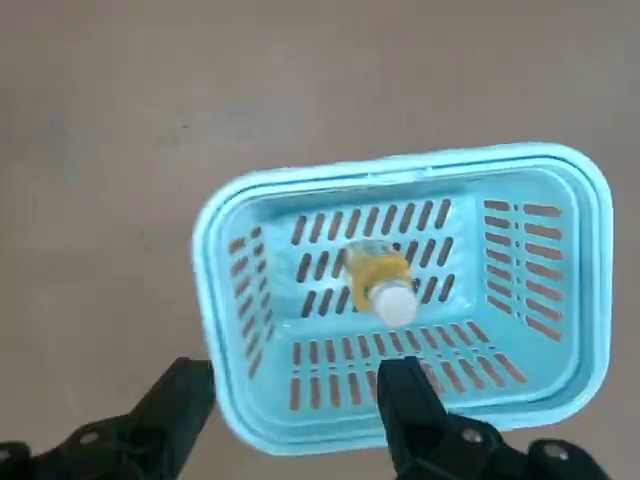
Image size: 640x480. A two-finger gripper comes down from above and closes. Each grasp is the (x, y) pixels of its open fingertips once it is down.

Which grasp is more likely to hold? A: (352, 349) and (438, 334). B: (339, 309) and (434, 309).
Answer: B

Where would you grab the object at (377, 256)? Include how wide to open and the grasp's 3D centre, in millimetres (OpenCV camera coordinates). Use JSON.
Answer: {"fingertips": [[367, 315], [414, 277]], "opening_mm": 55, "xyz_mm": [61, 47, 348]}

